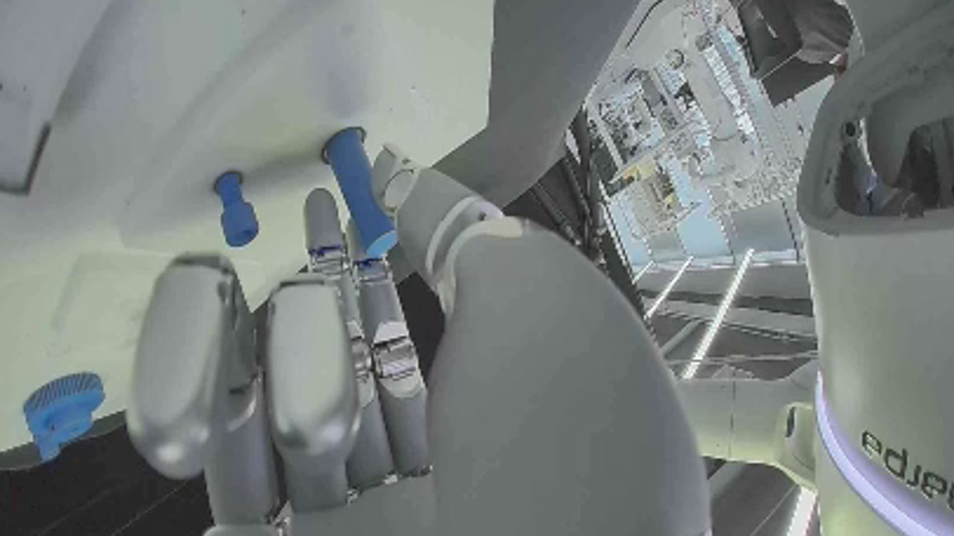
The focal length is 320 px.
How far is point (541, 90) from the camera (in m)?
0.238
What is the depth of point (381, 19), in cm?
9.4
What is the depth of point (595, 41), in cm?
20.4
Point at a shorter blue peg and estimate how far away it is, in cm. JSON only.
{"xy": [236, 205], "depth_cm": 9.7}
